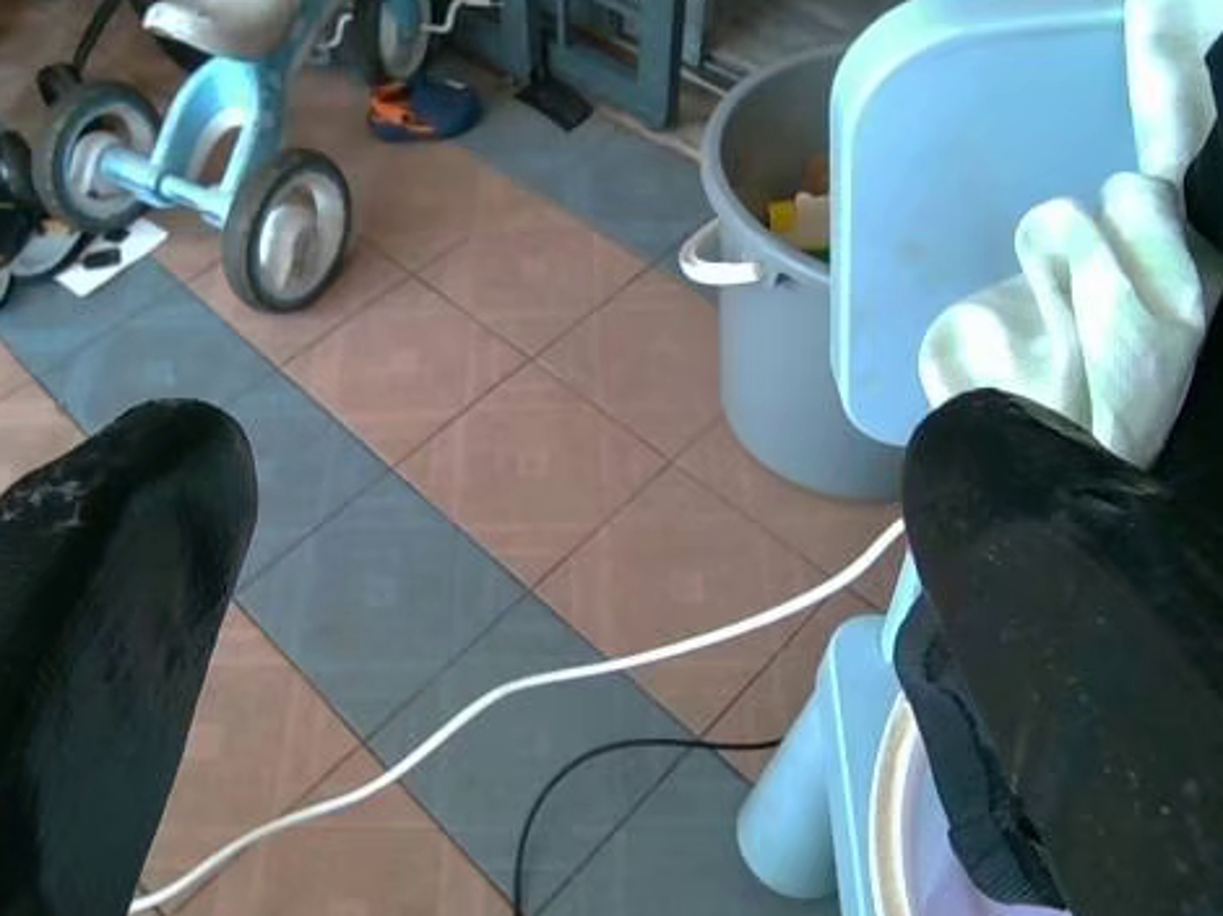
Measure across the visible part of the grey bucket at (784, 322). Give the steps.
Physical size ≈ 36.4 cm
Opposite edges: (749, 79), (809, 488)
Size in the image = √((809 - 749)² + (488 - 79)²) = 413 px
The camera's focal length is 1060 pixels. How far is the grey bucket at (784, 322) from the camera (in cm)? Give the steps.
Distance = focal length × physical size / size in the image = 1060 × 36.4 / 413 = 93.4 cm
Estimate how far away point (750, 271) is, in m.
0.773
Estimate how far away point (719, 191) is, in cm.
80.2
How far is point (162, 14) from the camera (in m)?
1.050
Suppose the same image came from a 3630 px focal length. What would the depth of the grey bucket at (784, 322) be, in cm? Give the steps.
Distance = focal length × physical size / size in the image = 3630 × 36.4 / 413 = 319.9 cm
